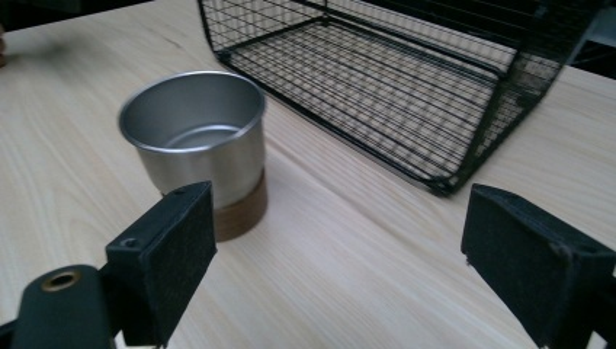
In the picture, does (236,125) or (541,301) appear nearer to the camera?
(541,301)

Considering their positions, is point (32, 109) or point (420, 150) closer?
point (420, 150)

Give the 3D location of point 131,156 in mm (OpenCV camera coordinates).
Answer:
(-149, -15, 267)

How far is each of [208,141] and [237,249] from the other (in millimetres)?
81

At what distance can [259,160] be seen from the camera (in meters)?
0.186

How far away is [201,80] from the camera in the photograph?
203mm

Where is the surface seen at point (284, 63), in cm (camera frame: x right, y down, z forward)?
(-2.9, -13.6, 38.7)

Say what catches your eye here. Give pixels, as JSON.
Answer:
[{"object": "cup", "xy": [196, 141]}]

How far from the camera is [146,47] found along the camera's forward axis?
0.416 metres

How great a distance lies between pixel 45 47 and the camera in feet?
1.340

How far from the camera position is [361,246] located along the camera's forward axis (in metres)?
0.210

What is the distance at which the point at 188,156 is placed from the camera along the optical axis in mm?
149

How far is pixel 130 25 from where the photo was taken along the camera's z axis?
46.8cm

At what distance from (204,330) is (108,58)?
37.2 centimetres

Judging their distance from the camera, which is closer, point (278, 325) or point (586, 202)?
point (278, 325)

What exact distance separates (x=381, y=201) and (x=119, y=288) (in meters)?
0.200

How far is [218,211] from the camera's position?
7.40 inches

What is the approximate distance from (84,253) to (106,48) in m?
0.324
